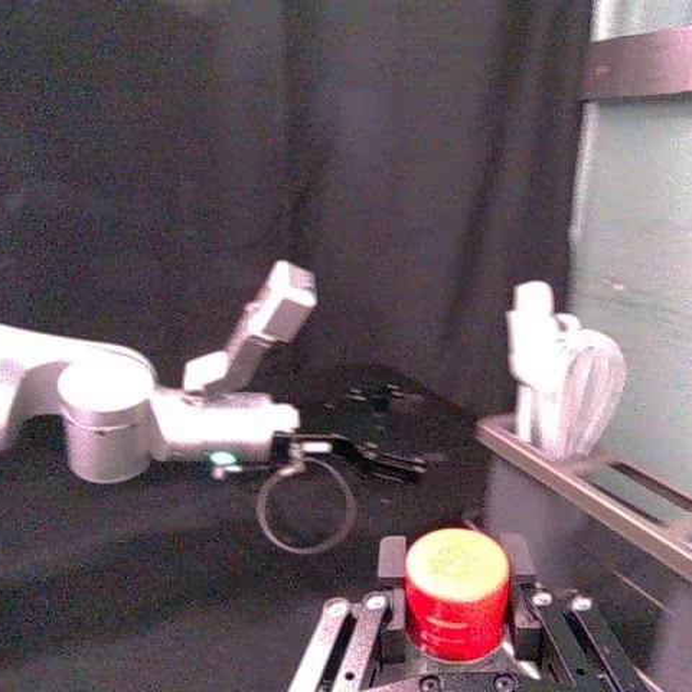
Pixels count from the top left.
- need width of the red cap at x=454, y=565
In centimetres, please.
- Around 2.6 centimetres.
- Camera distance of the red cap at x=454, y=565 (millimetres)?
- Around 151 millimetres.
